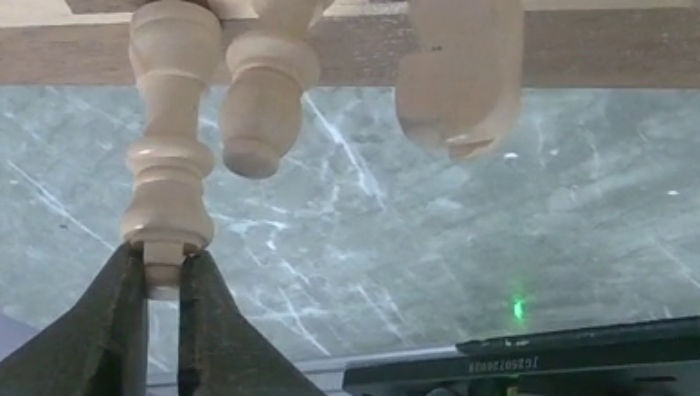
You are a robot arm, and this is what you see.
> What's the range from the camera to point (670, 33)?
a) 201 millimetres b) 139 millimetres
b
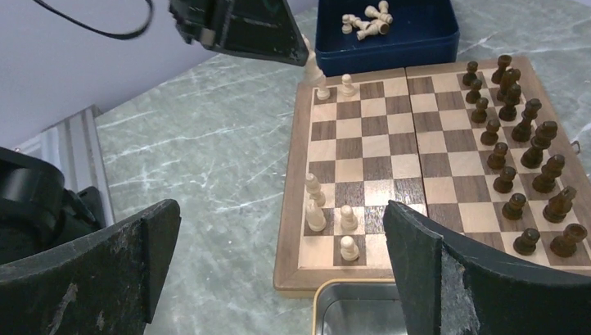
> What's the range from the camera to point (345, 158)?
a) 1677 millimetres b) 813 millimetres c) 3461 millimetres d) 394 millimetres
d
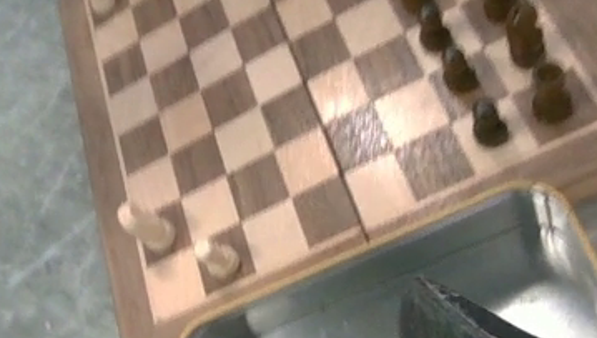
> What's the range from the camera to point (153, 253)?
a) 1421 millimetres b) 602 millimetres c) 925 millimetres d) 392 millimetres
d
